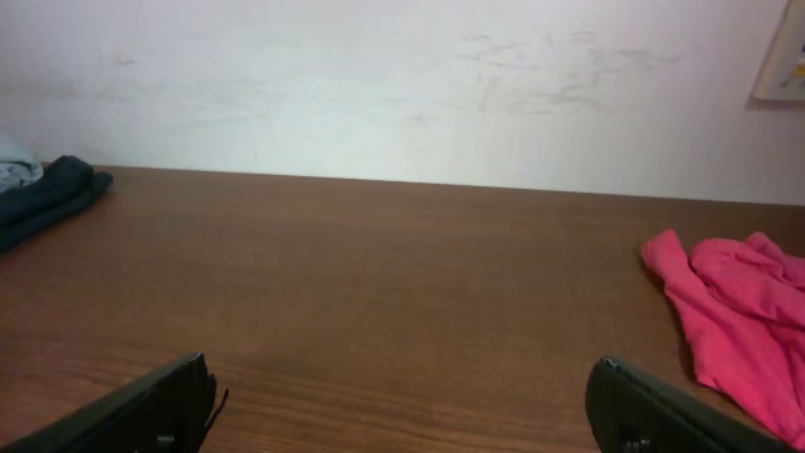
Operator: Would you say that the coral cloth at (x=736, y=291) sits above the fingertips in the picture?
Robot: Yes.
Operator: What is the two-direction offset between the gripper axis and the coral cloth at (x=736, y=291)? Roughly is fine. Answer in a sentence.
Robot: In the gripper frame, pointing the fingers straight at the coral cloth at (x=736, y=291) calls for a shift of 30 cm to the right and 13 cm down.
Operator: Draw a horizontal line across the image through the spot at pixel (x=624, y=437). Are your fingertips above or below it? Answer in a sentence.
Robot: In the image, the fingertips are above the spot at pixel (x=624, y=437).
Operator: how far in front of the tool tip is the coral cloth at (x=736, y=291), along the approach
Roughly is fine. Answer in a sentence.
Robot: The axial distance from the jaws to the coral cloth at (x=736, y=291) is 24 cm.
